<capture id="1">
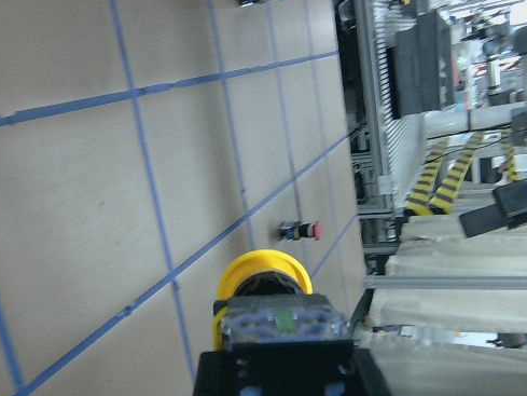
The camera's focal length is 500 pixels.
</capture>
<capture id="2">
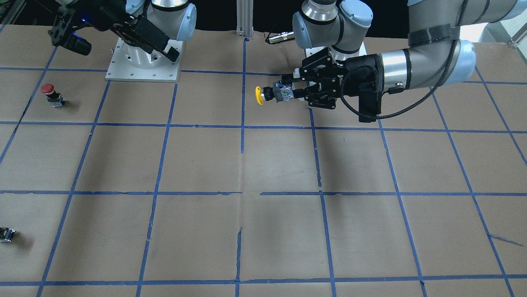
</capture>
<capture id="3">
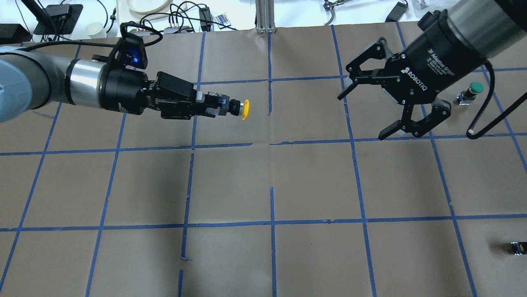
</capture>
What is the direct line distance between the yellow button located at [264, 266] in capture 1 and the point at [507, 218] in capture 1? 12.1 inches
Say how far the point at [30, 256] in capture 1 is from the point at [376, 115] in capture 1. 69.9 inches
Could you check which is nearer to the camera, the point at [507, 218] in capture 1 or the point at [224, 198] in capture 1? The point at [507, 218] in capture 1
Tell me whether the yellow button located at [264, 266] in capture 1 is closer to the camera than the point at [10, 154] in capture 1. Yes
